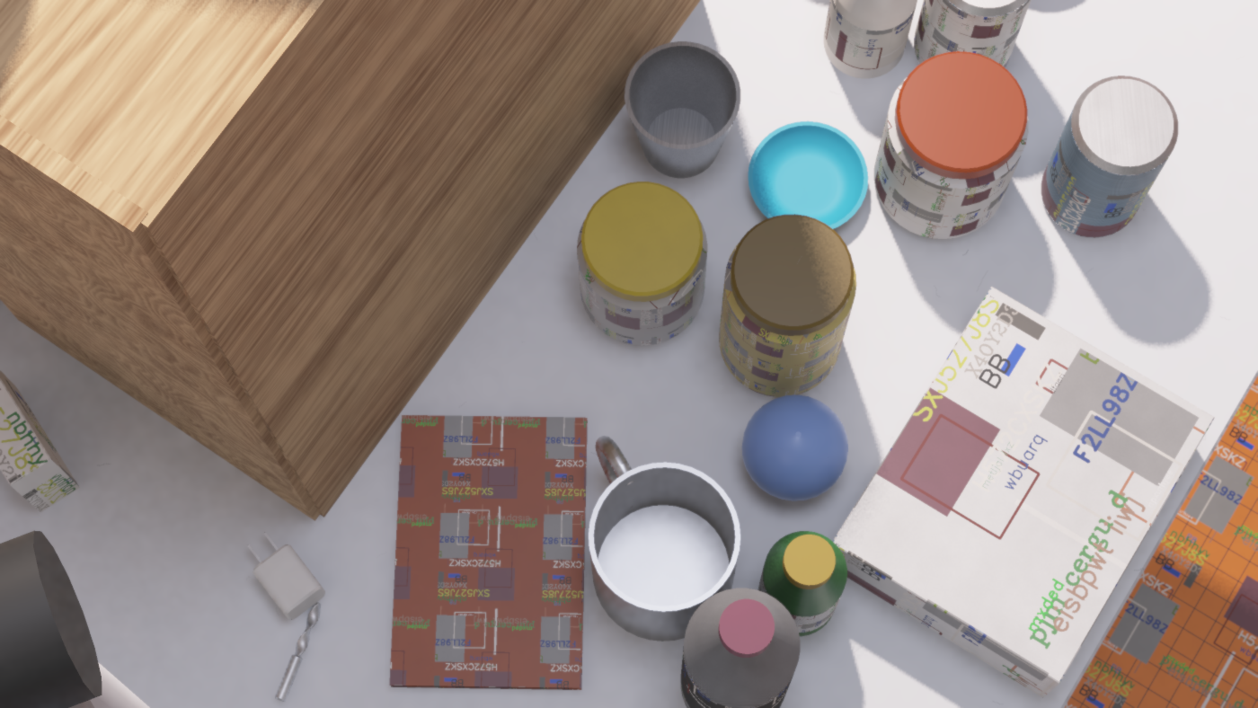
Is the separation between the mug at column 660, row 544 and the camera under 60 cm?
No.
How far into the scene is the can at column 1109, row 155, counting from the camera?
140 cm.
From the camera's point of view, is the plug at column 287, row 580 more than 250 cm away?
No.
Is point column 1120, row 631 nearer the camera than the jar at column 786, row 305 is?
No.
